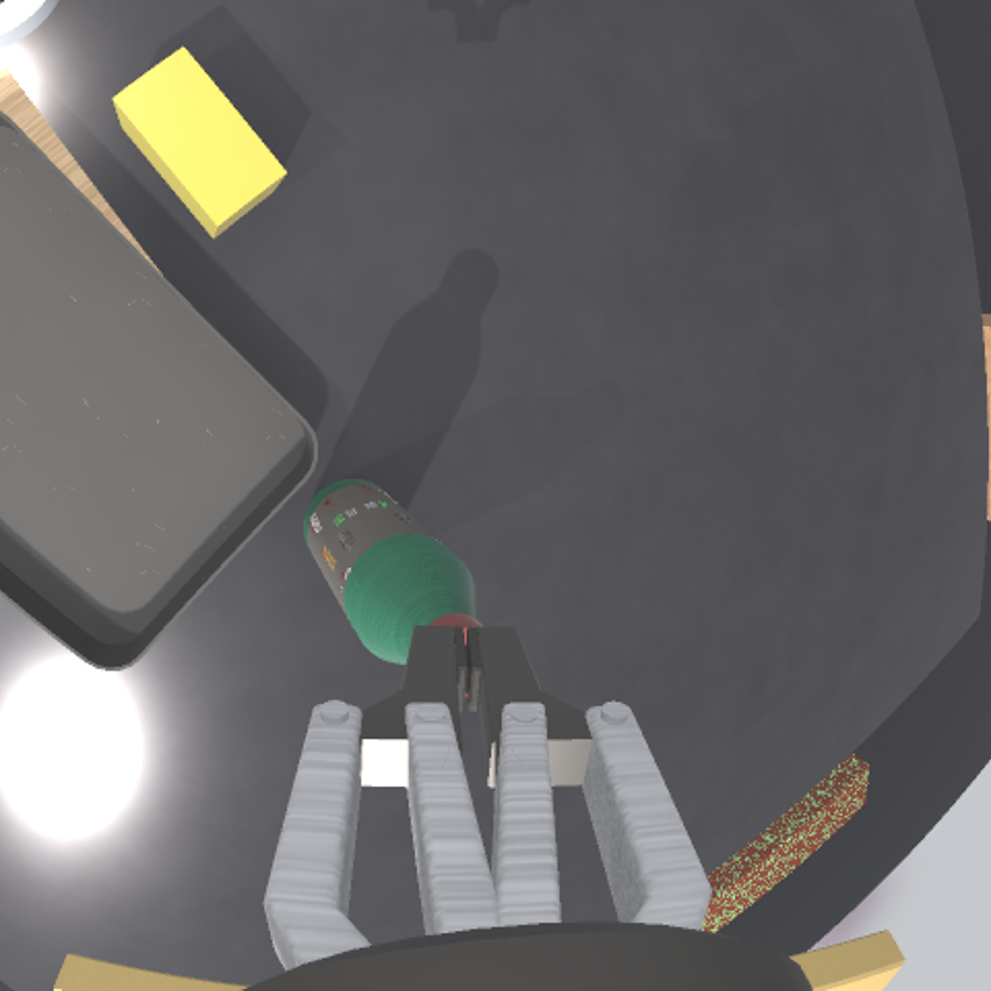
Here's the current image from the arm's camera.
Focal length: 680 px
What's the sideways correction so the jaws line up with the block near (x=199, y=141)?
Answer:
Left: 4.4 in.
What's the sideways correction so the jaws line up with the tray near (x=42, y=395)?
Answer:
Left: 8.4 in.
What's the sideways correction so the jaws line up with the bottle near (x=387, y=568)?
Answer:
Left: 0.9 in.
What's the sideways correction so the jaws line up with the spot at (x=624, y=38)?
Answer:
Right: 5.1 in.
